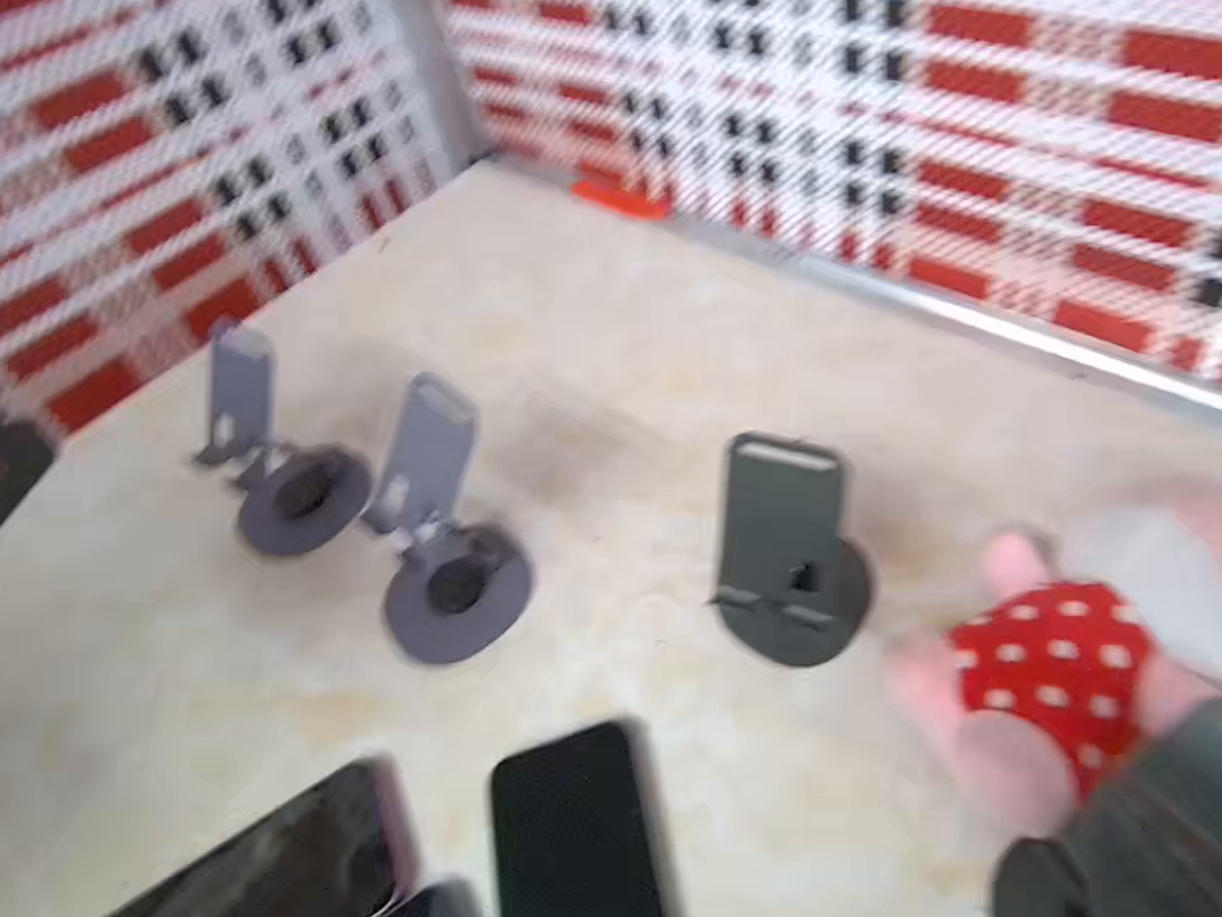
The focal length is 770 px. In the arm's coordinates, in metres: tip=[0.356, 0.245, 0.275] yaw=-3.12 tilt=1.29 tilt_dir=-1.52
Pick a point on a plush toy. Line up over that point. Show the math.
Plush toy: pixel (1063, 676)
Spot straight below the gripper: below the image
Gap right in the image ≈ 0.124 m
Gap up in the image ≈ 0.119 m
Image right, in the arm's axes = (cos(yaw), sin(yaw)) = (cos(-3.12), sin(-3.12)) = (-1.000, -0.022)
Image up, in the arm's axes = (-sin(yaw), cos(yaw)) = (0.022, -1.000)
Move = gap right * image right + gap up * image up = 0.124 * (-1.000, -0.022) + 0.119 * (0.022, -1.000) = (-0.121, -0.122) m
Goal = tip + move = (0.356, 0.245) + (-0.121, -0.122) = (0.235, 0.123) m
Distance to move = sqrt((-0.121)^2 + (-0.122)^2) = 0.172 m
Already lined up (within 0.02 m)? 0.172 >= 0.02, so no
